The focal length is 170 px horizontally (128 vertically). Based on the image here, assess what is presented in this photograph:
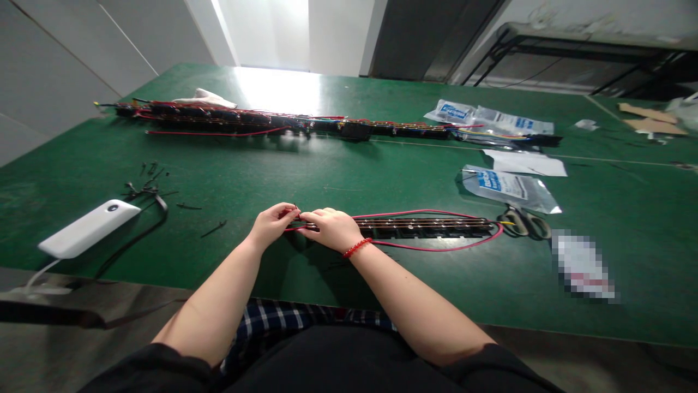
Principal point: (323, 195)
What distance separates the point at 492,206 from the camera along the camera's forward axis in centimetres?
45.7

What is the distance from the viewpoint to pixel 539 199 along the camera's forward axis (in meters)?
0.464

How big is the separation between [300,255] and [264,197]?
209 mm

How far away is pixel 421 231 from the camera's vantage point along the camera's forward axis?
0.391m

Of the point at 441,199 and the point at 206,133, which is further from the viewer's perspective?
the point at 206,133

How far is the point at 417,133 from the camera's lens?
24.40 inches

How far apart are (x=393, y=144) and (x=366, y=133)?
0.356 feet

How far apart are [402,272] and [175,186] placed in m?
0.595

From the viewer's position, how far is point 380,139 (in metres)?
0.617

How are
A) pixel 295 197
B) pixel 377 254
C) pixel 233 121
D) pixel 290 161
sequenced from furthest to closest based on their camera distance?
pixel 233 121, pixel 290 161, pixel 295 197, pixel 377 254

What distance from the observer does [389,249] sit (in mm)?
378

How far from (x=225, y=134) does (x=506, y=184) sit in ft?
2.866

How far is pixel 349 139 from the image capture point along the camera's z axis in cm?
60.7

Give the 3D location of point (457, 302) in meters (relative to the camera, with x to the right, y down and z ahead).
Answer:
(0.240, 0.254, 0.313)

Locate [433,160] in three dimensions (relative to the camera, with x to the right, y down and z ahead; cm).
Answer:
(34.7, -14.7, 55.4)

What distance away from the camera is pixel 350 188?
0.473 metres

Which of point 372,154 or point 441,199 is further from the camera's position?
point 372,154

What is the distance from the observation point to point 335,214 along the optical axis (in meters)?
0.350

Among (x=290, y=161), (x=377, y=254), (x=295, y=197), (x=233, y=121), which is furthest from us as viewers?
(x=233, y=121)

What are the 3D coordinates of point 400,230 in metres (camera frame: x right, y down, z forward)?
(0.169, 0.101, 0.384)

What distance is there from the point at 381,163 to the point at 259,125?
1.437 ft

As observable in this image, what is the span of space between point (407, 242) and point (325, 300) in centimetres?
22.7

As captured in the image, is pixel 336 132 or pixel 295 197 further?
pixel 336 132
